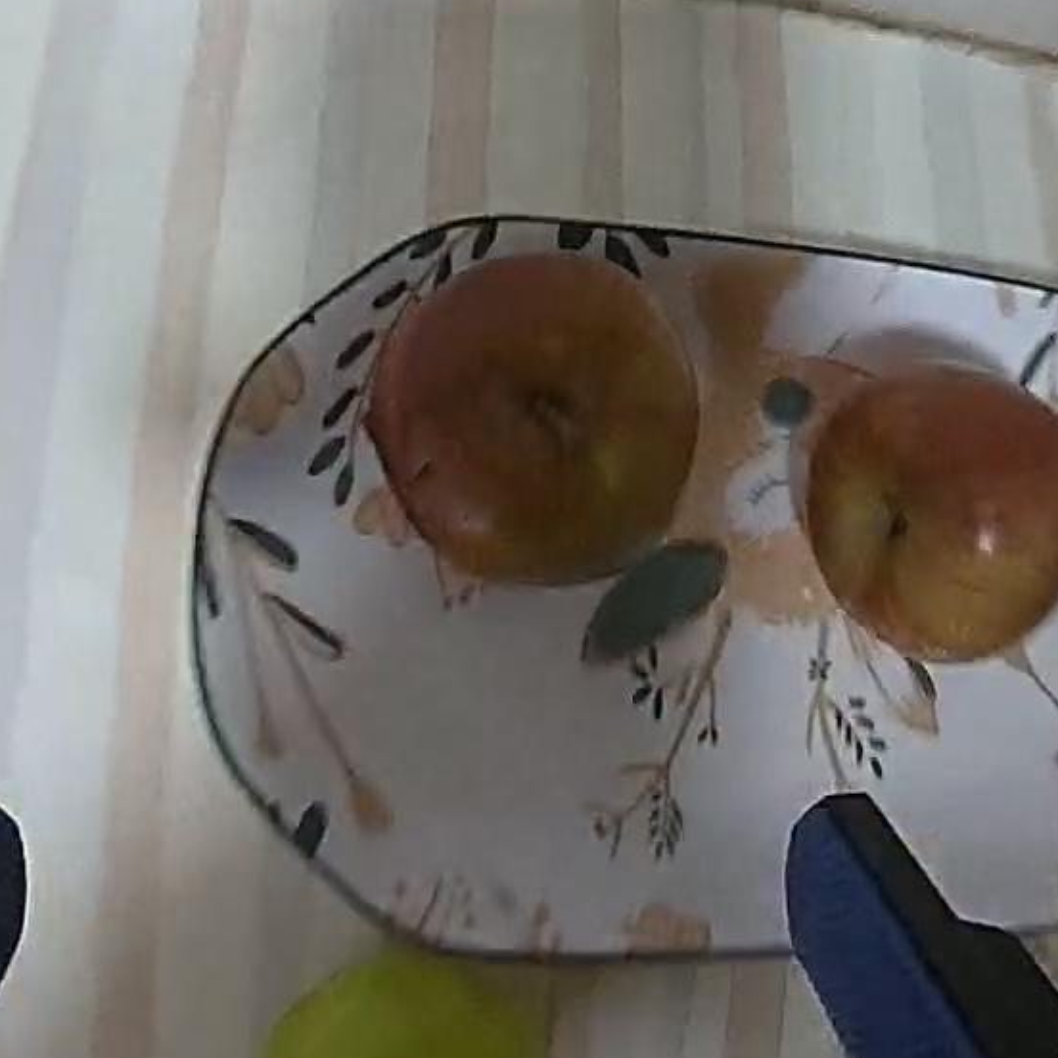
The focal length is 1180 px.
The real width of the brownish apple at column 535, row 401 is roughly 6 centimeters.
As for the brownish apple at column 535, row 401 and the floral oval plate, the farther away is the floral oval plate.
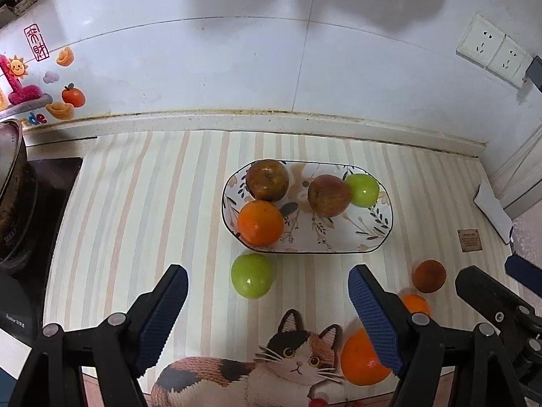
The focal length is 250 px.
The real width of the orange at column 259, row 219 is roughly 6 centimeters.
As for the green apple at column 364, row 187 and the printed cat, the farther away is the green apple.
